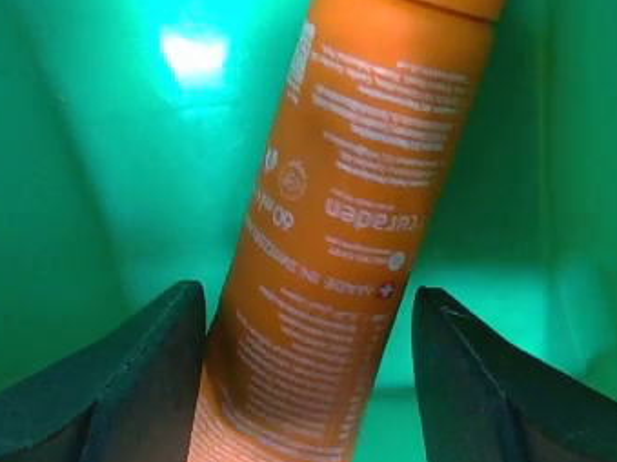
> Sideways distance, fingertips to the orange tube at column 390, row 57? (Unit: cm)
right 1.4 centimetres
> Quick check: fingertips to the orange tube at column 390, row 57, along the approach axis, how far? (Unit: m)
0.006 metres
